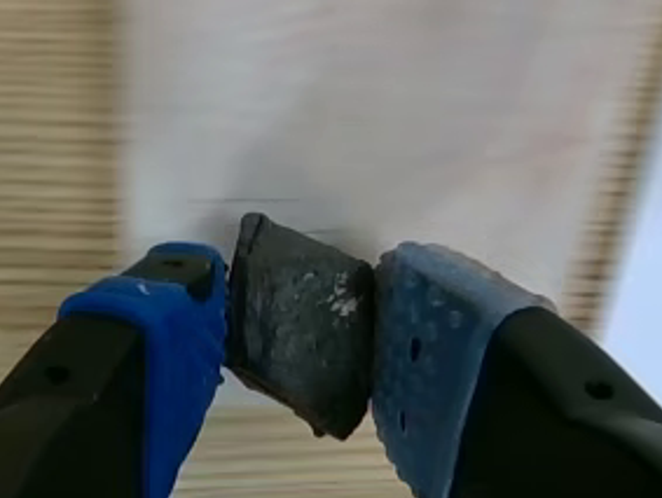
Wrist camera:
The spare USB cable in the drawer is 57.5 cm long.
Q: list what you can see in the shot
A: gripper fingers, dark rock-like chunk, whitish sheet, striped tan surface
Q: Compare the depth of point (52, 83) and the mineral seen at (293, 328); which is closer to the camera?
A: point (52, 83)
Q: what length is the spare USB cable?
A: The spare USB cable is 57.5 cm long.
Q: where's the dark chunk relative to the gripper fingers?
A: between the two fingertips
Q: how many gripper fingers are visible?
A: Two gripper fingers are visible.
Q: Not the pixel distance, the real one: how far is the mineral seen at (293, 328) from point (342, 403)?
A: roughly 1.5 cm
